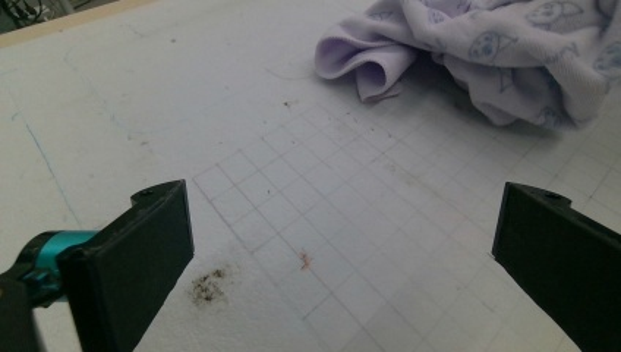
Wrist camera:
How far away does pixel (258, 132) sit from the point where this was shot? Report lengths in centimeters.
From the lens, pixel (258, 132) is about 25 cm away.
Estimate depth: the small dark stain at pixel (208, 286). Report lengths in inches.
The camera sees the small dark stain at pixel (208, 286) at a depth of 7 in.
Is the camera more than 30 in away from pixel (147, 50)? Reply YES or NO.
NO
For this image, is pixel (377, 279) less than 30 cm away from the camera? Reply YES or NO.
YES
